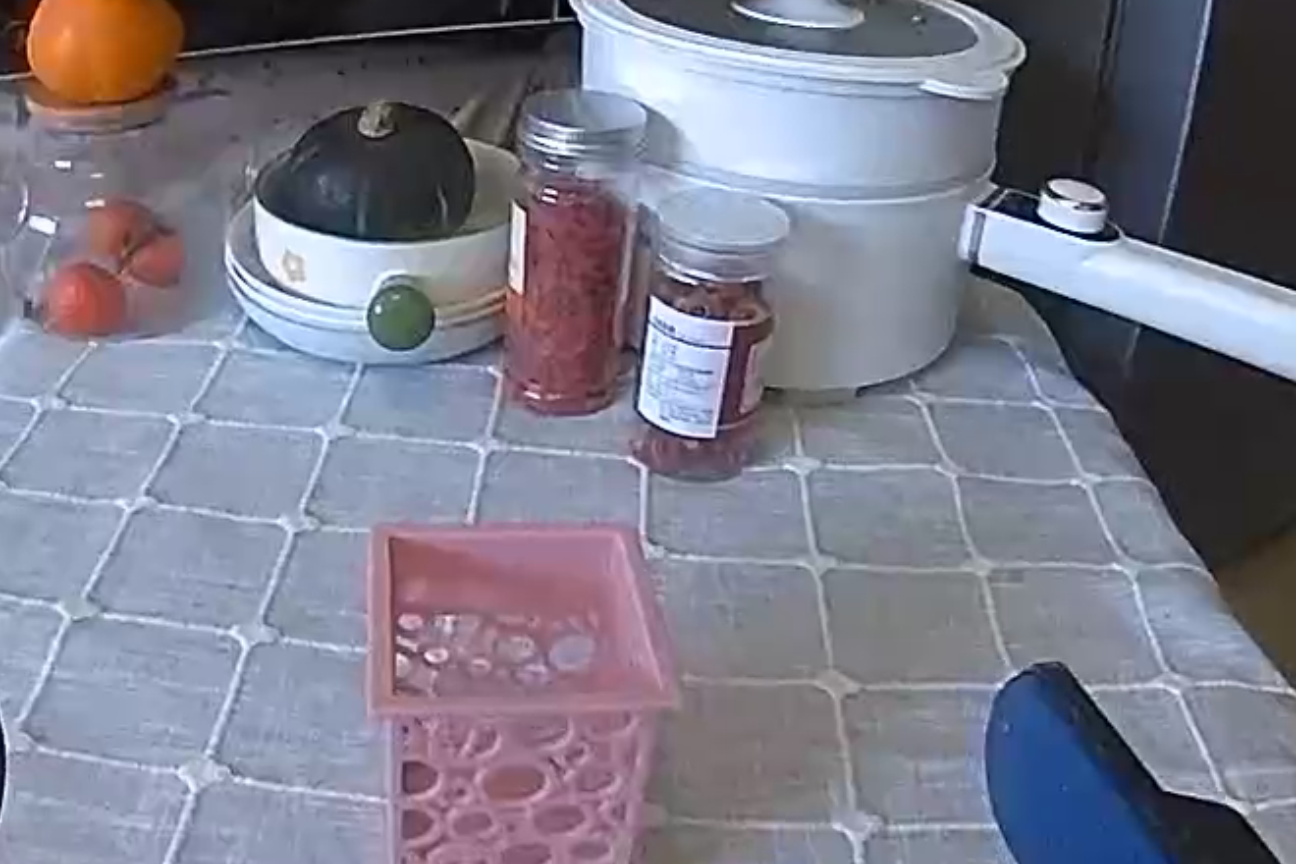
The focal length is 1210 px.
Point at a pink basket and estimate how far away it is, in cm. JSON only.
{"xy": [519, 645], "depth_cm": 35.3}
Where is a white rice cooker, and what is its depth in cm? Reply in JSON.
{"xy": [823, 95], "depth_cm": 51.2}
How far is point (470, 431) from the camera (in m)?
0.572
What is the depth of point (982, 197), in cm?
57.1
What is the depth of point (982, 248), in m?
0.569
